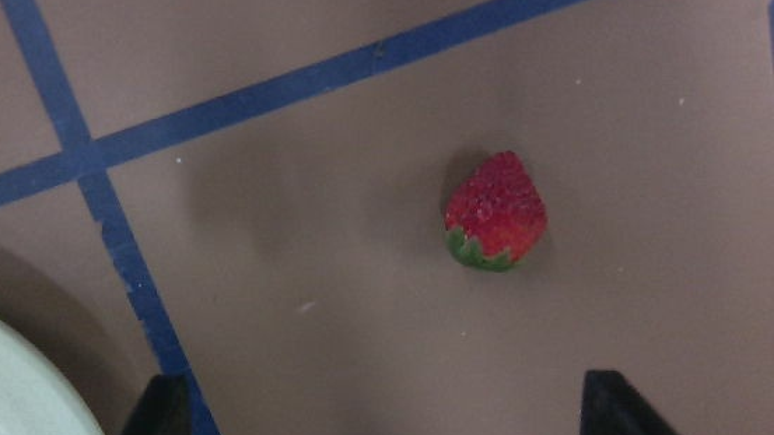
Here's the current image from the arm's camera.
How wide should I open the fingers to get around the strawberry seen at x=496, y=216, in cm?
about 3.4 centimeters
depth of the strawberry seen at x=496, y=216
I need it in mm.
about 204 millimeters
